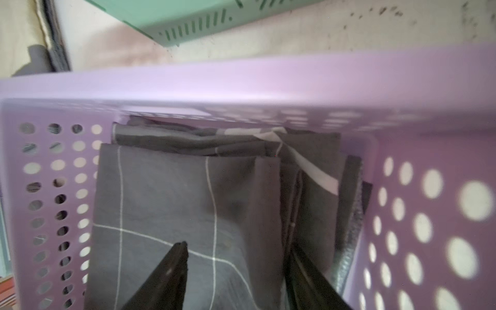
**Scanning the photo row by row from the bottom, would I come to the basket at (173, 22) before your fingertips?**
no

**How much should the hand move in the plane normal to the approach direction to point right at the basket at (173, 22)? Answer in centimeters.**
left: 5.0 centimeters; up: 11.2 centimeters

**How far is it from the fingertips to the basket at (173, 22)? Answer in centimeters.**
~15.1 centimeters

